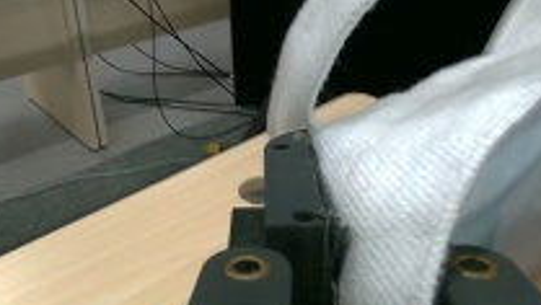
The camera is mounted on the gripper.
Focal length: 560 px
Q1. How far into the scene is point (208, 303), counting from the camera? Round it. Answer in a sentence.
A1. Point (208, 303) lies at roughly 7 centimetres from the camera.

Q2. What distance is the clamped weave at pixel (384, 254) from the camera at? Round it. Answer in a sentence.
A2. The distance between the lens and the clamped weave at pixel (384, 254) is 8 centimetres.

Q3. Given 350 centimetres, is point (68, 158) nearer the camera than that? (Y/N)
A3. Y

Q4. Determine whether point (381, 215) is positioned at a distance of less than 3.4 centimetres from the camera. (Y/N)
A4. N

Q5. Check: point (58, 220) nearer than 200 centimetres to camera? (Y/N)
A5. Y

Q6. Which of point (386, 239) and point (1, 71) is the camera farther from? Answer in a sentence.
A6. Depth comparison of point (386, 239) and point (1, 71): the farther is point (1, 71).

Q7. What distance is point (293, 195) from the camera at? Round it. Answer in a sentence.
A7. Looking through the camera, point (293, 195) is about 9 centimetres away.

